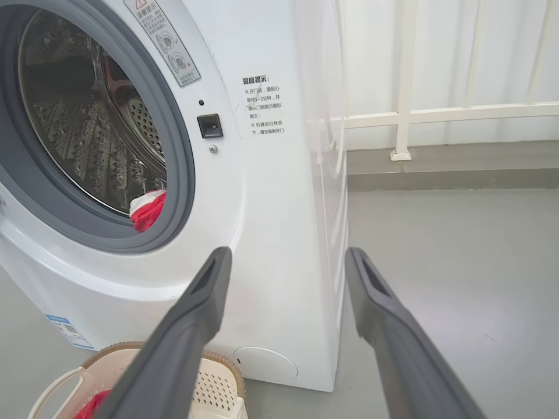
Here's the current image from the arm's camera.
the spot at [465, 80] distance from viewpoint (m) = 0.84
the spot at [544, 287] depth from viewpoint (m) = 0.55
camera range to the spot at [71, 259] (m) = 0.44
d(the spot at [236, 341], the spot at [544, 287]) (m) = 0.61
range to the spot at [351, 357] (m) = 0.50
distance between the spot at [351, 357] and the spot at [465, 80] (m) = 0.86
